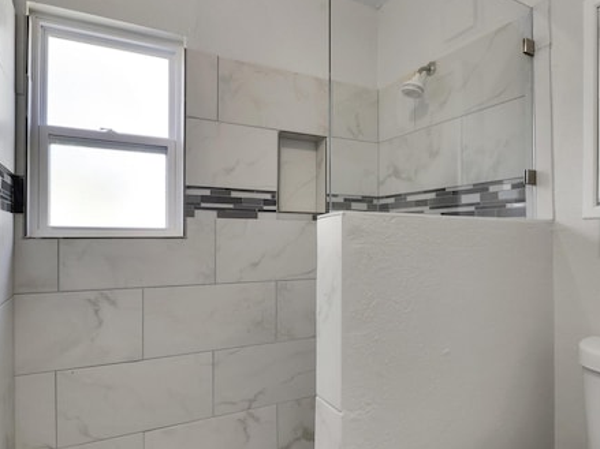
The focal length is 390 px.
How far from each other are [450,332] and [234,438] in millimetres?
1255

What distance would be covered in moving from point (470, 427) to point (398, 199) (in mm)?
826

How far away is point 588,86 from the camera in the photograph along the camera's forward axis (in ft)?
4.19

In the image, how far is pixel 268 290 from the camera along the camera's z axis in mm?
2007

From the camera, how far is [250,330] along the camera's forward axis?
1952 millimetres

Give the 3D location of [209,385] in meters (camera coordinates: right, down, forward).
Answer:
(-0.42, 0.77, 1.85)

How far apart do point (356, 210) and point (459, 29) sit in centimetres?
104

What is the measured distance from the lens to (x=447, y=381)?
3.88ft

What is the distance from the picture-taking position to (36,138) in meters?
1.69

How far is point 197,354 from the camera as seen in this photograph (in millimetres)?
1841

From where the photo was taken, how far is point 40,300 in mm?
1612

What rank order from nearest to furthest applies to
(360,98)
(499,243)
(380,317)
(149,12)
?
(380,317), (499,243), (360,98), (149,12)

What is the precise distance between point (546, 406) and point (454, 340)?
1.88 ft

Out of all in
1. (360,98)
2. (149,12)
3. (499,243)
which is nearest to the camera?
(499,243)

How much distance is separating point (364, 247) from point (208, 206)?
1.05 metres

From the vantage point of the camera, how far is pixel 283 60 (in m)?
2.13

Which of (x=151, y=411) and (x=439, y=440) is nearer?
(x=439, y=440)

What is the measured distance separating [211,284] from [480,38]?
5.24 ft

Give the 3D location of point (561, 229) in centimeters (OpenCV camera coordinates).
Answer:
(99, 2, 144)

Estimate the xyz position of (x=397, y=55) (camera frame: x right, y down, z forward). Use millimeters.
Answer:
(433, -745, 1756)

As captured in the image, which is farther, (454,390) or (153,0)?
(153,0)

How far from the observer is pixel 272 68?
82.1 inches

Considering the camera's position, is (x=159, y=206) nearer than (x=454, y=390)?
No
